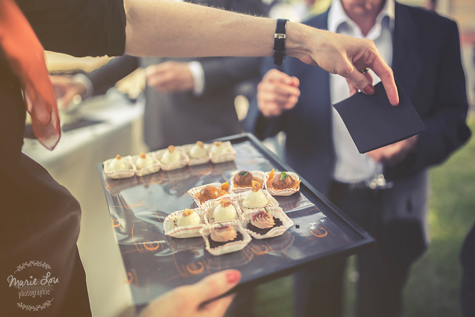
From the camera's viewpoint, the closer of the black serving tray at pixel (191,254) and the shirt cuff at pixel (197,78) is the black serving tray.
The distance from the camera to the scallop shell paper cup at pixel (228,245) is 0.49 meters.
In camera coordinates, the navy blue napkin at pixel (379,118) has a depth of 0.54 meters.
A ruler laid along the scallop shell paper cup at pixel (228,245) would read about 0.06 meters.
The suit lapel at pixel (406,50) appears at a camera distance of 0.81 meters.
The z-distance from the camera to the suit jacket sleeve at pixel (442,112) is 0.85 meters.
The suit jacket sleeve at pixel (442,112) and the navy blue napkin at pixel (379,118) are 0.41 meters apart.
Side to side, the width of the navy blue napkin at pixel (379,118) is about 0.12 meters.
